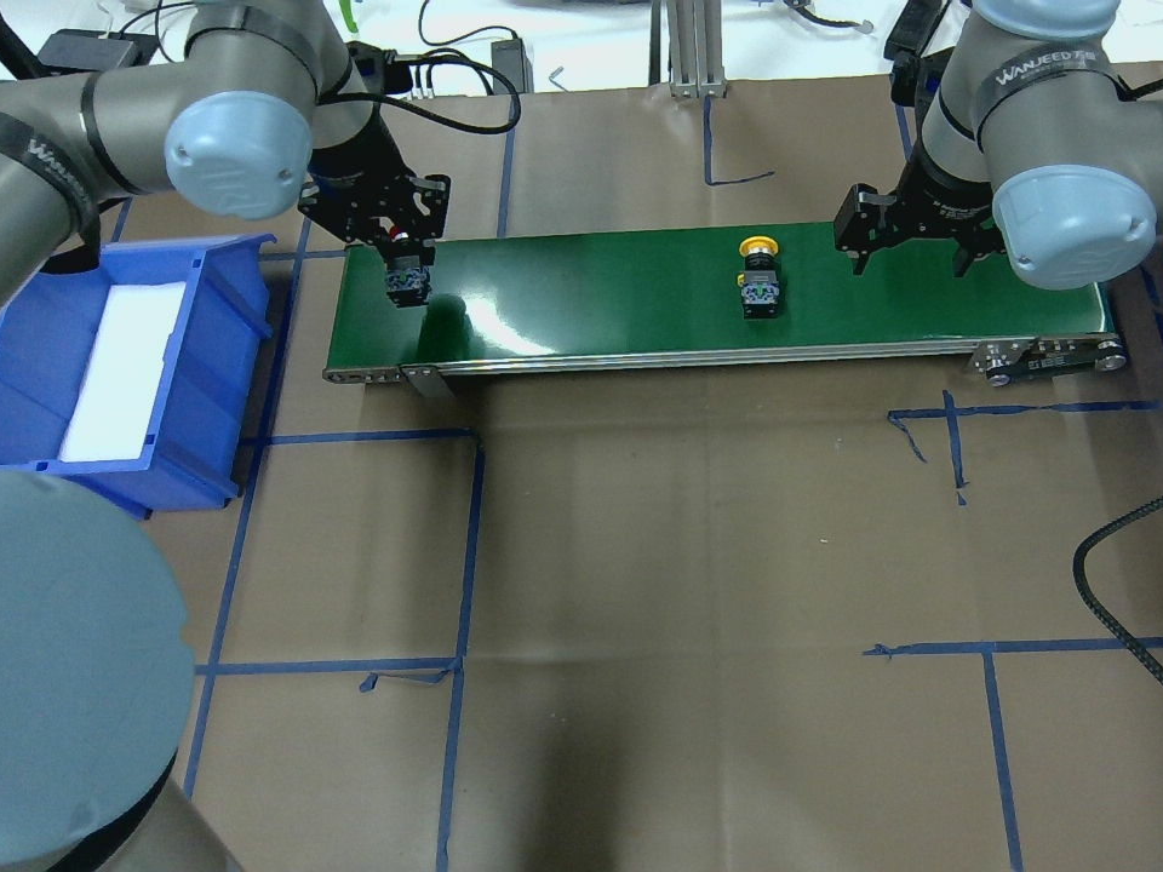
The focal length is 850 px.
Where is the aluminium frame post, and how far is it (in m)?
(695, 36), 0.986 m
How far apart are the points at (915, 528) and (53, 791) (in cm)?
70.7
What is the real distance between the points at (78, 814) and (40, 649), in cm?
5.1
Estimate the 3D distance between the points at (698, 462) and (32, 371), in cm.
67.8
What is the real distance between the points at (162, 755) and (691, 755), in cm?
52.9
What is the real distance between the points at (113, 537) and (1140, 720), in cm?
77.7
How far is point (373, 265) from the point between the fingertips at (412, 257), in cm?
9.7
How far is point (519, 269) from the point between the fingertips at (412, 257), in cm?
11.2
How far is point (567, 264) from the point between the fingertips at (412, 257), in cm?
15.7
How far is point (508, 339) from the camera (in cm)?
86.2
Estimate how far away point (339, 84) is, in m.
0.617
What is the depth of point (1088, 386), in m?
0.873
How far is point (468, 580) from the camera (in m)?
0.830
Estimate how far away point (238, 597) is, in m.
0.834
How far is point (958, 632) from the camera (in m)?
0.782
